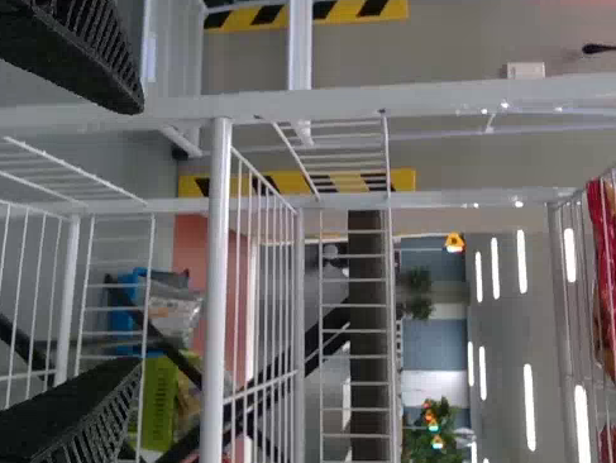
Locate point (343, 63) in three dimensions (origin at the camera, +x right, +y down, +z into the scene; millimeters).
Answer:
(121, -564, 1667)

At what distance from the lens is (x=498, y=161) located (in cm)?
150.4

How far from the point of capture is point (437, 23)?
5.340 feet

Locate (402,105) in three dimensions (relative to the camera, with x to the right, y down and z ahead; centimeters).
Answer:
(5.7, -7.5, 29.3)

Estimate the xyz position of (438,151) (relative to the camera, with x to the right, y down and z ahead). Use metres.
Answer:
(0.413, -0.254, 1.550)

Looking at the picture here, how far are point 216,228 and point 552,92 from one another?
0.690ft

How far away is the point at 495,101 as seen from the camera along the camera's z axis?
283 mm

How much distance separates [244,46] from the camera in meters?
1.76

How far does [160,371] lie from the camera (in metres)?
1.28

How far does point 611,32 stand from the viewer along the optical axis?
59.01 inches

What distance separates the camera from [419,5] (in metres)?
1.66

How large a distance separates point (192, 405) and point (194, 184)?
0.80 metres

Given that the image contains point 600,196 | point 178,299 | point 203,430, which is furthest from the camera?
point 178,299

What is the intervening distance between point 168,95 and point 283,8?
51.4 cm

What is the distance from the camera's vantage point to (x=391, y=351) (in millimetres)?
513

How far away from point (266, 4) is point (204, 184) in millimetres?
667

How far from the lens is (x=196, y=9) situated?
5.861 feet

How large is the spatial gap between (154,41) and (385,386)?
1.39 m

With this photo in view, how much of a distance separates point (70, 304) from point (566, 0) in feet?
5.53

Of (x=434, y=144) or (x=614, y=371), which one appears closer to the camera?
(x=614, y=371)

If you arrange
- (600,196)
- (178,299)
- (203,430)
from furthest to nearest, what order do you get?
(178,299), (600,196), (203,430)

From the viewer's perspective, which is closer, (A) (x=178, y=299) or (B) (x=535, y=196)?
(B) (x=535, y=196)
